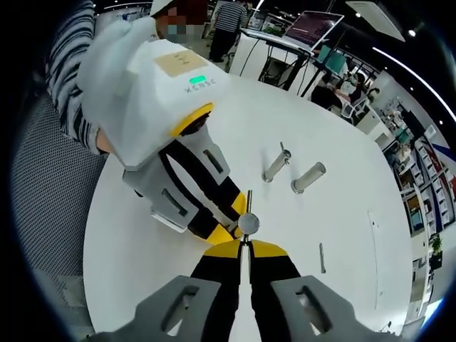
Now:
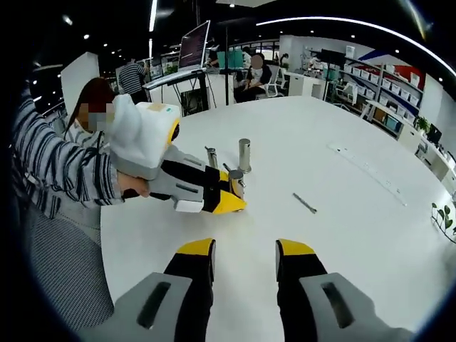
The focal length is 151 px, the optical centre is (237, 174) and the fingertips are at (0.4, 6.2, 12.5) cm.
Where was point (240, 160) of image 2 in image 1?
[301, 179]
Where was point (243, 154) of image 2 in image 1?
[308, 177]
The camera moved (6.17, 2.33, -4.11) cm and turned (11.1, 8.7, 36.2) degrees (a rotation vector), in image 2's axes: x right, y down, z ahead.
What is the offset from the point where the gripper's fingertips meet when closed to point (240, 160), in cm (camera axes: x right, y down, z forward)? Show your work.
In image 1: (301, 179)
Lens distortion: too large to triangulate
Estimated depth ≈ 27.4 cm
Right of the camera = (x - centre x) * depth / focal length = (240 - 237) * 27.4 / 151 = 0.5 cm
Down from the camera = (y - centre y) * depth / focal length = (160 - 174) * 27.4 / 151 = -2.5 cm
From the fingertips = (right, down, depth) - fingertips = (0.5, -2.5, 27.4) - (0.4, 6.2, 12.5) = (0.1, -8.7, 14.9) cm
Would the fingertips close on that exact spot? no
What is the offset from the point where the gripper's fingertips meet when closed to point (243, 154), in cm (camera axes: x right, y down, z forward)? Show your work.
In image 1: (308, 177)
Lens distortion: too large to triangulate
Estimated depth ≈ 26.1 cm
Right of the camera = (x - centre x) * depth / focal length = (243 - 237) * 26.1 / 151 = 1.0 cm
Down from the camera = (y - centre y) * depth / focal length = (154 - 174) * 26.1 / 151 = -3.5 cm
From the fingertips = (right, down, depth) - fingertips = (1.0, -3.5, 26.1) - (0.4, 6.2, 12.5) = (0.6, -9.7, 13.6) cm
Would the fingertips close on that exact spot? no
